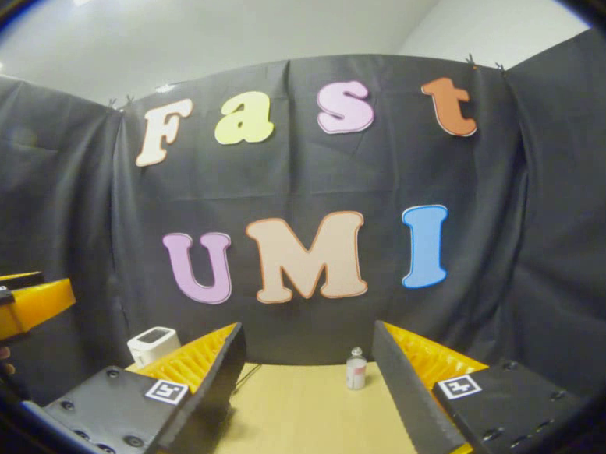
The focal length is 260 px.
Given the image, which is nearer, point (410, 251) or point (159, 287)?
point (410, 251)

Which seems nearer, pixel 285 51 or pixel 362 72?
pixel 362 72

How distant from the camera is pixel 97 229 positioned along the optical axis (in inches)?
33.46

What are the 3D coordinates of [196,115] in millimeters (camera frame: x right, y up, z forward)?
(-427, 500, 842)

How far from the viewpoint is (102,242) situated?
0.869 metres

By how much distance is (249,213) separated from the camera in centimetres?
79.9

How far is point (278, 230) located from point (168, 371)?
0.707 m

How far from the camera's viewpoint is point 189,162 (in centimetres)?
83.6

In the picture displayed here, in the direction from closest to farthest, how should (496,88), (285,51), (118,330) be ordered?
(496,88) → (118,330) → (285,51)

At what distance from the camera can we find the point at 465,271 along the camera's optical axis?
0.701m

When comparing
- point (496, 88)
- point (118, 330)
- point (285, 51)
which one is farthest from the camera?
point (285, 51)

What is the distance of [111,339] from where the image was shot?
783 mm

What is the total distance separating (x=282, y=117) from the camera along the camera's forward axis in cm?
77.6

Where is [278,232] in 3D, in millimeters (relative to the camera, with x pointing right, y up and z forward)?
(-79, -20, 789)

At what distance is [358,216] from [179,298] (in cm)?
74.0

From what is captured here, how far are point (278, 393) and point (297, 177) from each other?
812 mm

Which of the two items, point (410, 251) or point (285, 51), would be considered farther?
point (285, 51)

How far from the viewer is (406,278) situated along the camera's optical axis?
2.454 feet

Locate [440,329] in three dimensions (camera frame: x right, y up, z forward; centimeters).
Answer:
(49.2, -42.4, 73.6)

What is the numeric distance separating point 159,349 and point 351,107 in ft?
3.885

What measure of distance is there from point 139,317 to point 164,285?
0.283 meters

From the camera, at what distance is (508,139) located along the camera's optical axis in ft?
2.071

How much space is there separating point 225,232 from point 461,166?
83.2 centimetres
